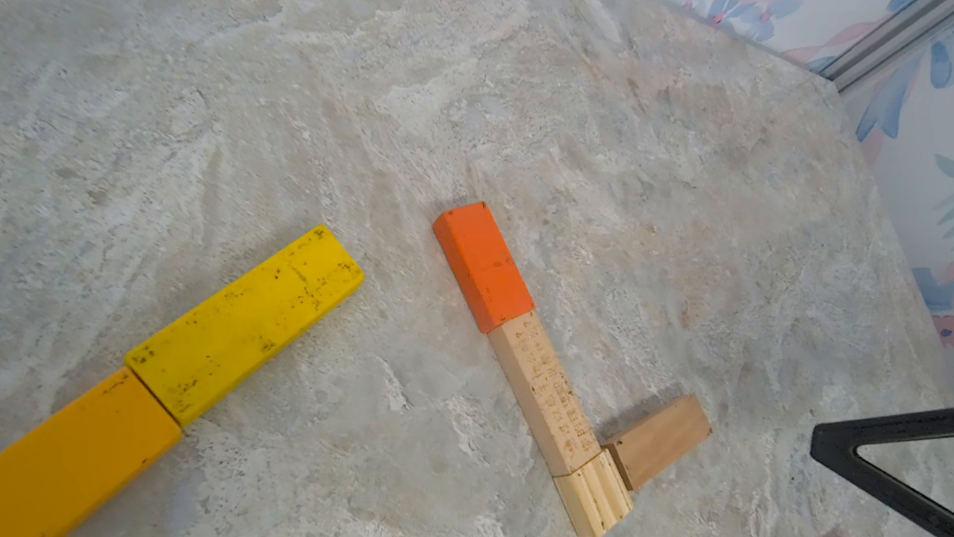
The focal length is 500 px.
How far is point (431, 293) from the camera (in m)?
0.250
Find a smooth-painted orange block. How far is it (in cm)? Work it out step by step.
Pixel: (466, 228)
Edges: (456, 208), (509, 320)
Size in the image = √((509 - 456)² + (320 - 208)²) = 124 px
Actual size ≈ 5.9 cm
Depth = focal length × actual size / size in the image = 500 × 5.9 / 124 = 23.8 cm
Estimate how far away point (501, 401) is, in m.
0.250
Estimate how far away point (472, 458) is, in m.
0.233
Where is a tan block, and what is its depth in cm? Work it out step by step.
Pixel: (560, 428)
Edges: (519, 406), (569, 382)
Size in the image = √((569 - 519)² + (406 - 382)²) = 55 px
Actual size ≈ 2.8 cm
Depth = focal length × actual size / size in the image = 500 × 2.8 / 55 = 25.5 cm
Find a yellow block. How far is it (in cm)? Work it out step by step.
Pixel: (28, 496)
Edges: (22, 437), (87, 516)
Size in the image = √((87 - 22)² + (516 - 437)²) = 102 px
Actual size ≈ 2.9 cm
Depth = focal length × actual size / size in the image = 500 × 2.9 / 102 = 14.2 cm
